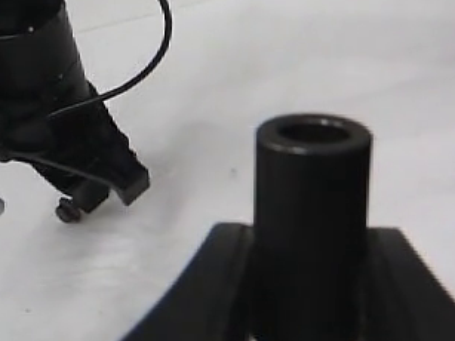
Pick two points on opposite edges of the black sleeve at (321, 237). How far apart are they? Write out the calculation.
True span ~ 1.8 cm
Endpoints: (252, 232), (368, 241)
Span in the image = sqrt((368 - 252)**2 + (241 - 232)**2) = 116 px
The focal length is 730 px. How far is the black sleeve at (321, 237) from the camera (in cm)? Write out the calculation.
Distance = focal length * true span / span in the image = 730 * 1.8 / 116 = 11.3 cm
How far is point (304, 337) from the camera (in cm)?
10.7
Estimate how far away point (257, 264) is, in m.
0.11
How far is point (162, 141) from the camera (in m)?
0.57
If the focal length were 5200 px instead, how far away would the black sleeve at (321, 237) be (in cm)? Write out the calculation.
Distance = focal length * true span / span in the image = 5200 * 1.8 / 116 = 80.7 cm
